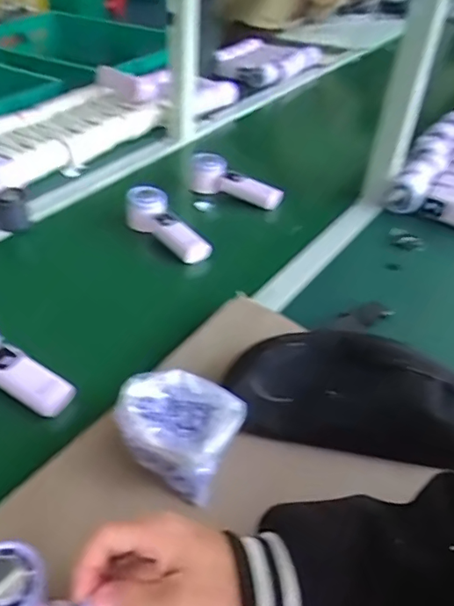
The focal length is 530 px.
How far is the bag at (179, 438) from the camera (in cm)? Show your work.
Edges: (115, 404), (224, 453)
Real span ≈ 11.5 cm
Span in the image = √((224 − 115)² + (453 − 404)²) = 120 px
Depth = focal length × real span ÷ span in the image = 530 × 11.5 ÷ 120 = 50.8 cm
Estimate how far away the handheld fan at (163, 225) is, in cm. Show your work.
Edges: (125, 195), (212, 251)
Real span ≈ 16.3 cm
Span in the image = √((212 − 125)² + (251 − 195)²) = 103 px
Depth = focal length × real span ÷ span in the image = 530 × 16.3 ÷ 103 = 83.9 cm
